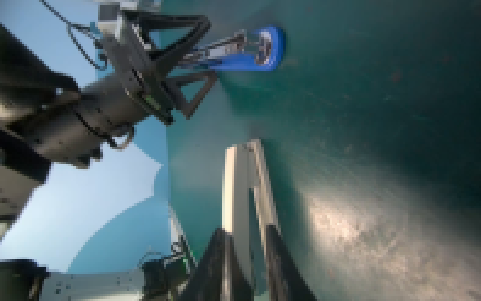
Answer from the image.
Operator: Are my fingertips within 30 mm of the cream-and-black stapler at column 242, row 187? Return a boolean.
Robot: False
